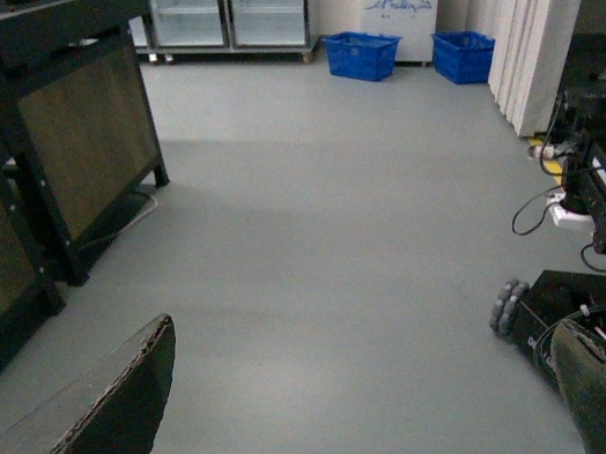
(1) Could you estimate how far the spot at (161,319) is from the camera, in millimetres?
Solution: 98
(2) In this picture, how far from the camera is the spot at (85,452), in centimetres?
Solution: 7.0
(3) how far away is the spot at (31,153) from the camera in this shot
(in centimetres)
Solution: 107.3
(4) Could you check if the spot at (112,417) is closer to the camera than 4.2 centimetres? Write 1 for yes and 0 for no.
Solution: 0
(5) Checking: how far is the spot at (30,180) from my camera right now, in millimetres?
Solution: 1084
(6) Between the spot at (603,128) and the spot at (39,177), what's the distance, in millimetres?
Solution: 1215
